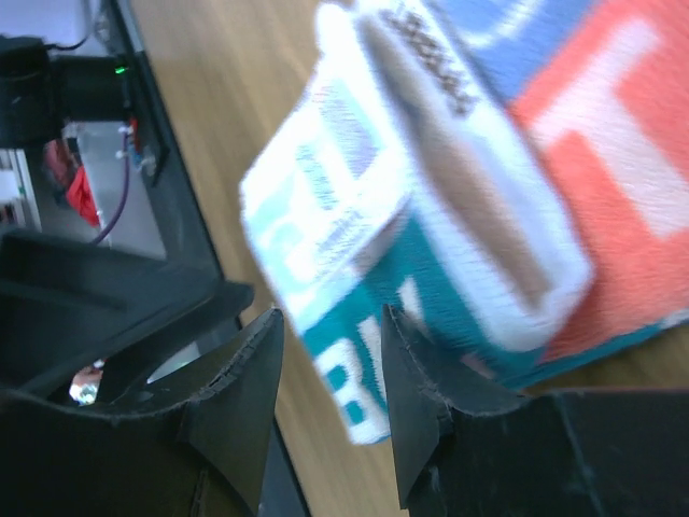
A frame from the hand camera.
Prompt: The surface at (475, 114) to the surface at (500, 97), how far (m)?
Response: Around 0.008m, point to point.

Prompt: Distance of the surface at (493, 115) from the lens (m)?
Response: It's about 0.113m away.

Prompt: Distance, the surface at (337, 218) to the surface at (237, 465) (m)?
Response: Around 0.097m.

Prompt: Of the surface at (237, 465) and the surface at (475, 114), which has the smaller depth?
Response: The surface at (237, 465) is in front.

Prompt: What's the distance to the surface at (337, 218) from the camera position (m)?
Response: Roughly 0.160m from the viewpoint.

